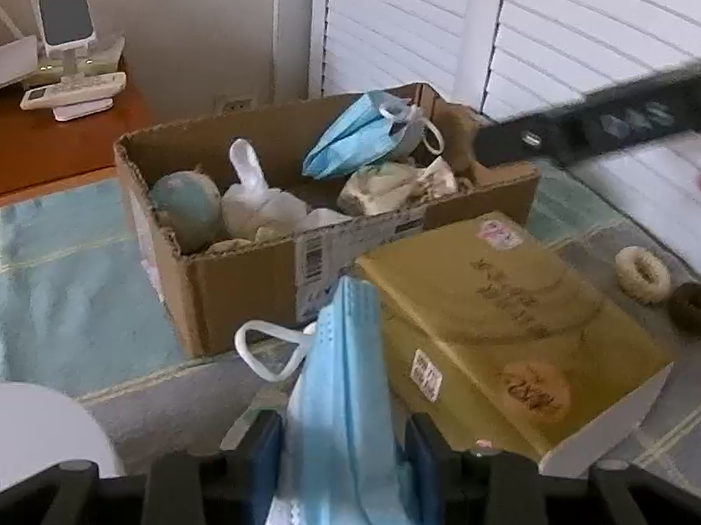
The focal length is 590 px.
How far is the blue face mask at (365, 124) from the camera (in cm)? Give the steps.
Actual size ≈ 4.2 cm
Opposite edges: (359, 98), (374, 162)
Size in the image = √((374 − 359)² + (162 − 98)²) = 66 px
Distance = focal length × actual size / size in the image = 590 × 4.2 / 66 = 37.5 cm
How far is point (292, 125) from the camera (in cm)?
39.1
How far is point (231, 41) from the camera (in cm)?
94.7
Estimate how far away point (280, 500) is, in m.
0.13
